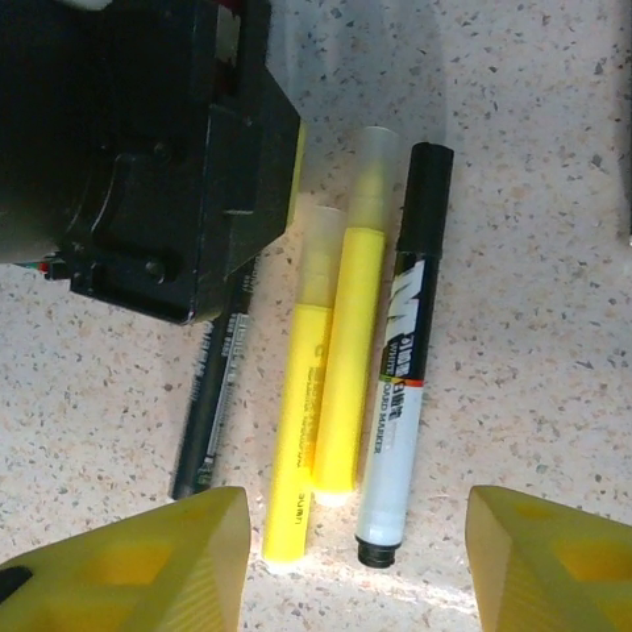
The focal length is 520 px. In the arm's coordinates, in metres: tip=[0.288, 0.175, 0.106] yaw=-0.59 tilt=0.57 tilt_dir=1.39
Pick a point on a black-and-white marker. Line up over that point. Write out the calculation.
Black-and-white marker: at (398, 395)
Going straight down, the gripper lands at: (417, 437)
Gap right in the image ≈ -0.005 m
Gap up in the image ≈ 0.015 m
Image right, in the arm's axes = (cos(yaw), sin(yaw)) = (cos(-0.59), sin(-0.59)) = (0.831, -0.556)
Image up, in the arm's axes = (-sin(yaw), cos(yaw)) = (0.556, 0.831)
Move = gap right · image right + gap up · image up = -0.005 · (0.831, -0.556) + 0.015 · (0.556, 0.831) = (0.004, 0.015) m
Target = tip + move = (0.288, 0.175) + (0.004, 0.015) = (0.292, 0.190) m
Distance to move = √(0.004² + 0.015²) = 0.016 m
Lined up before the move (within 0.02 m)? 0.016 < 0.02, so yes
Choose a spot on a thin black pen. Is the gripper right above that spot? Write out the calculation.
Thin black pen: at (213, 408)
Going straight down, the gripper lands at: (417, 437)
Gap right in the image ≈ -0.077 m
Gap up in the image ≈ 0.009 m
Image right, in the arm's axes = (cos(yaw), sin(yaw)) = (cos(-0.59), sin(-0.59)) = (0.831, -0.556)
Image up, in the arm's axes = (-sin(yaw), cos(yaw)) = (0.556, 0.831)
Move = gap right · image right + gap up · image up = -0.077 · (0.831, -0.556) + 0.009 · (0.556, 0.831) = (-0.059, 0.050) m
Target = tip + move = (0.288, 0.175) + (-0.059, 0.050) = (0.229, 0.225) m
Distance to move = √((-0.059)² + 0.050²) = 0.077 m
Lined up (within 0.02 m)? 0.077 ≥ 0.02, so no
